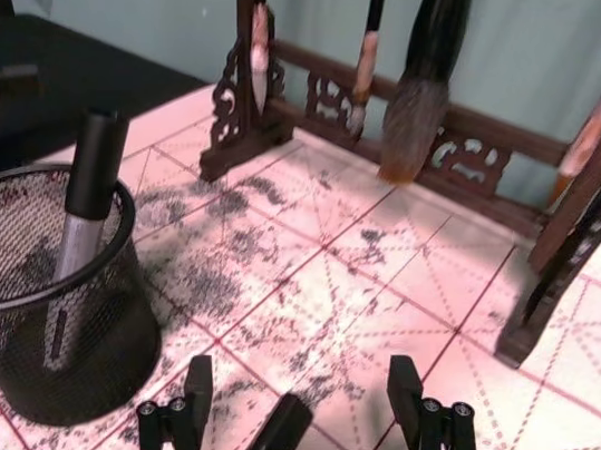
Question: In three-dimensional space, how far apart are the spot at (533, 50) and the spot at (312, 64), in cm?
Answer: 15.3 centimeters

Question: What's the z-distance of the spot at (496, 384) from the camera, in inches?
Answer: 9.2 inches

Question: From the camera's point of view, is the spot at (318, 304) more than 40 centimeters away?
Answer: no

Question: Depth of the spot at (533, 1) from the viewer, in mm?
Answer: 293 millimeters

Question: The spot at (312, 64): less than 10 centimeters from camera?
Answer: no

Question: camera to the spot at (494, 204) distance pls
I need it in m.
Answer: 0.257 meters

